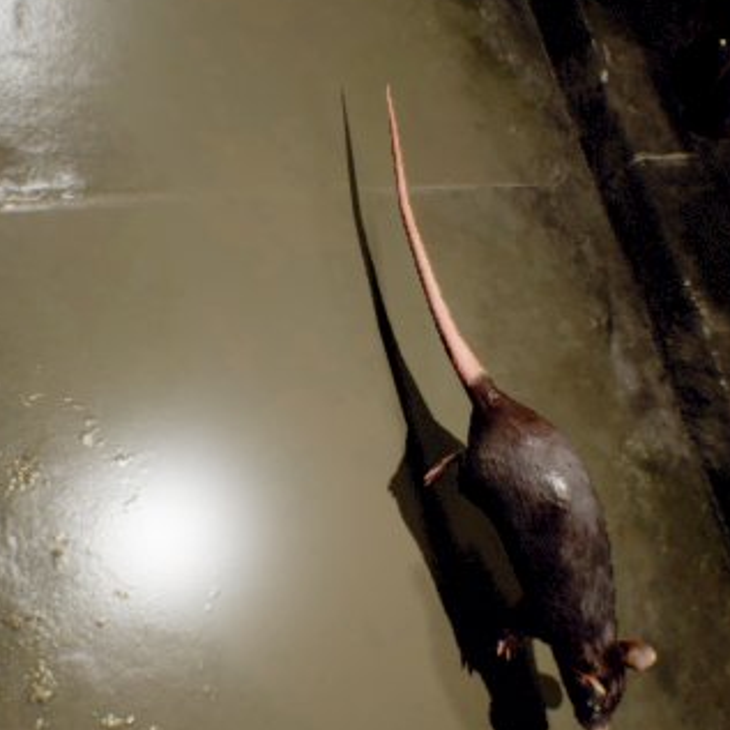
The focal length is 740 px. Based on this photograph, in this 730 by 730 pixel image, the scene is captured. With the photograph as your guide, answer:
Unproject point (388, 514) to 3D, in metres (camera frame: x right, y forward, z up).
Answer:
(0.03, 1.22, -0.24)

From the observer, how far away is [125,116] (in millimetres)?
1174

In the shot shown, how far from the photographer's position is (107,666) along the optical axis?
37.3 inches

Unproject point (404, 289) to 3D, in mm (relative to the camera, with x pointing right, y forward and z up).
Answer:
(68, 1366, 144)

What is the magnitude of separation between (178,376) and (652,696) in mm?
1022

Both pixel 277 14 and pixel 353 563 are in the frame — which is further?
pixel 277 14

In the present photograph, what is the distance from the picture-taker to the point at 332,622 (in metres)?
1.12

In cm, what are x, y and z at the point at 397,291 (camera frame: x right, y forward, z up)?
(5, 136, 14)

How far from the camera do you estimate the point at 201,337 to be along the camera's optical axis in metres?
1.14

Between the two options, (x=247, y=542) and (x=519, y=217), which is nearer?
(x=247, y=542)

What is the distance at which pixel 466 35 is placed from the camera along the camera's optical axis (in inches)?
65.5

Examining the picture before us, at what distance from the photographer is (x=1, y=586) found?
2.98ft

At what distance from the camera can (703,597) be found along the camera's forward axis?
5.00 ft

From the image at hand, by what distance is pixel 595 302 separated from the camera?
1618 mm

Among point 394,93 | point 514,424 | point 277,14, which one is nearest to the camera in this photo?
point 514,424

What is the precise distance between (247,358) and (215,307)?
0.32ft

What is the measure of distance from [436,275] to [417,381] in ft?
0.74

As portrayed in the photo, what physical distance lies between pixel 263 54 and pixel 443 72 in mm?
432

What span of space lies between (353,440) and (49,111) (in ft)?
2.35

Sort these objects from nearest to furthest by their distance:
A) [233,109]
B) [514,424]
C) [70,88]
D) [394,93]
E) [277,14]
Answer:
[514,424]
[70,88]
[233,109]
[277,14]
[394,93]

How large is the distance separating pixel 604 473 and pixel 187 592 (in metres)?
0.86

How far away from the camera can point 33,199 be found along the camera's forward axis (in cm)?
106

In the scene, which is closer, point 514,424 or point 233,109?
point 514,424
